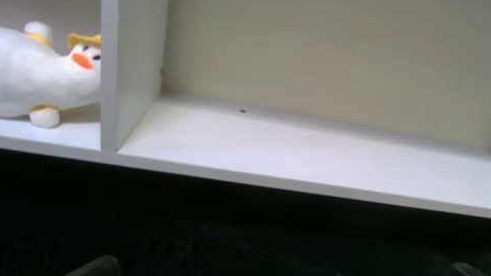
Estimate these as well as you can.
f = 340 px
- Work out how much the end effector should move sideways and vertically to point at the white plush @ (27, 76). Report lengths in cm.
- left: 22.7 cm, up: 0.1 cm
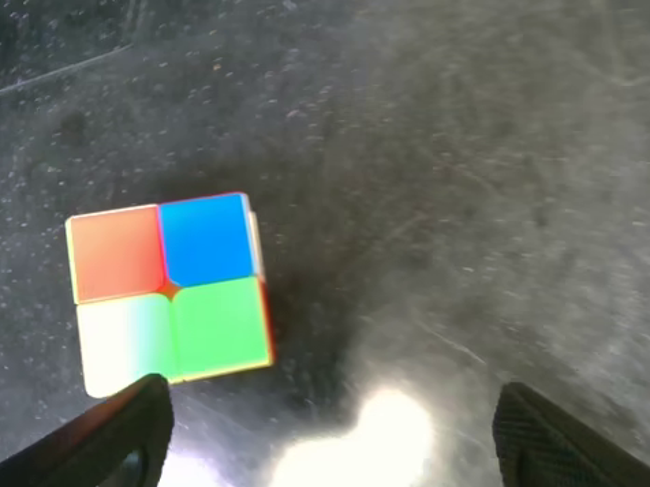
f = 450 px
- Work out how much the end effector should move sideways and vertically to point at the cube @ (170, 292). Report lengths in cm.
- left: 4.7 cm, up: 0.4 cm
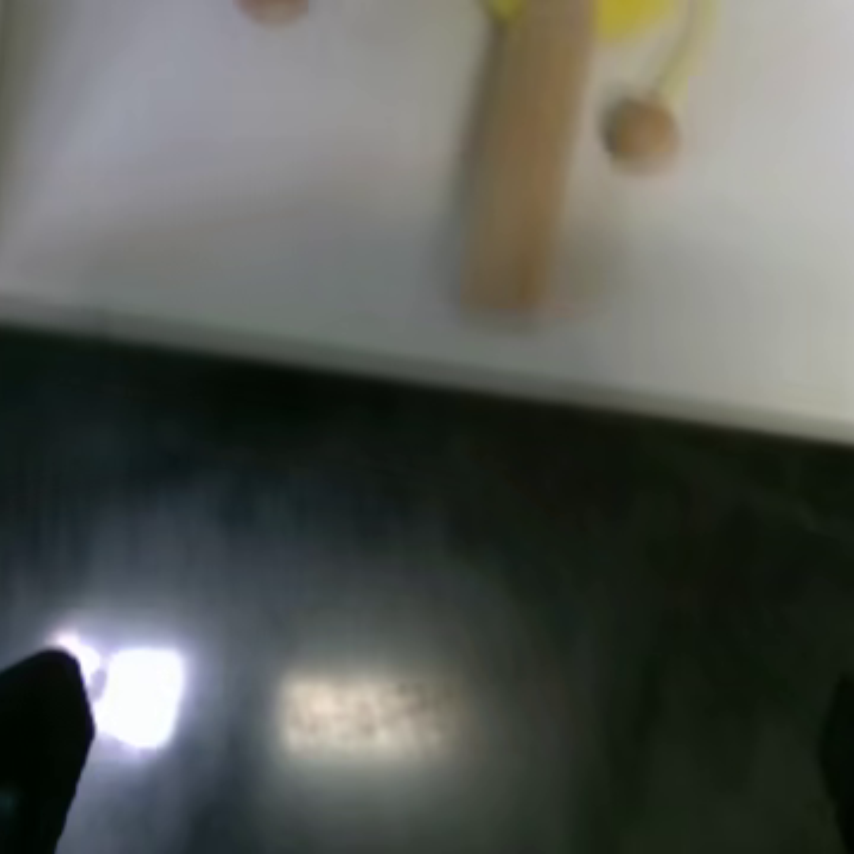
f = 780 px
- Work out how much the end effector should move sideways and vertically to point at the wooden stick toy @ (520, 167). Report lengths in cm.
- right: 1.0 cm, up: 5.1 cm
